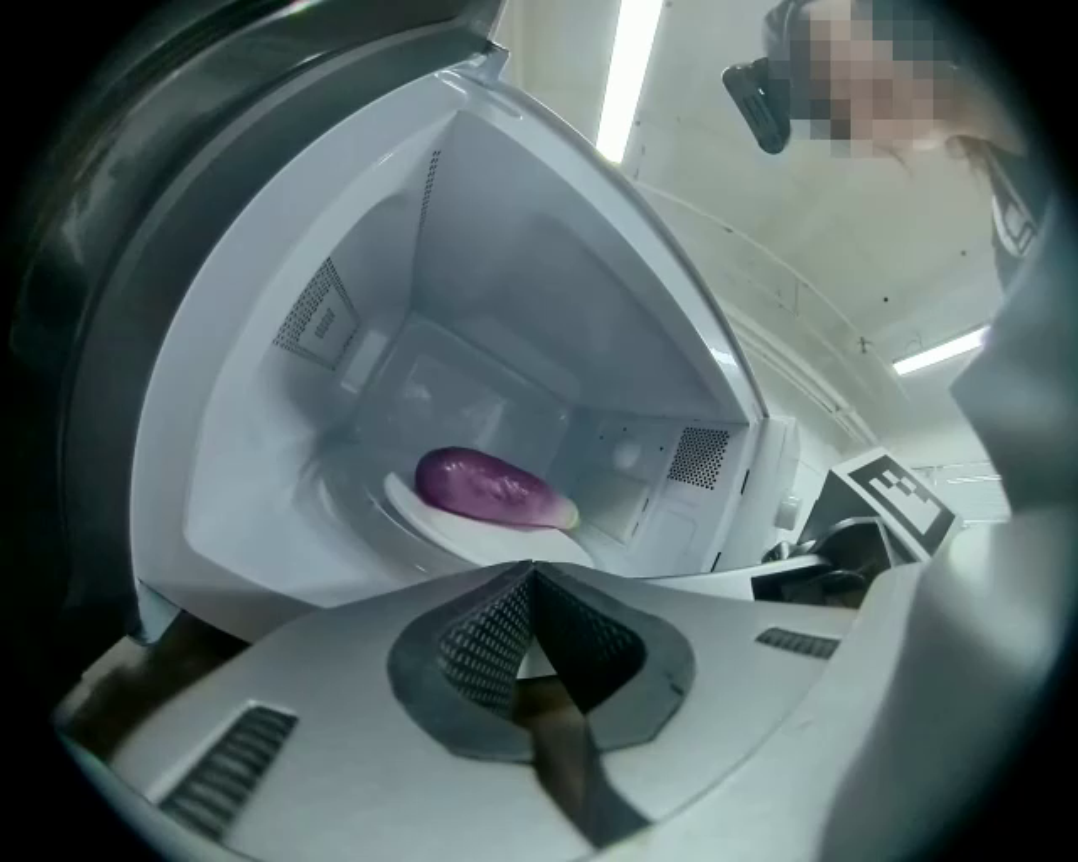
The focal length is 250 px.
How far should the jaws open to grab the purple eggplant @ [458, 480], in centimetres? Roughly 4.1 centimetres.
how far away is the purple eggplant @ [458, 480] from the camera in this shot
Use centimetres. Roughly 15.2 centimetres.
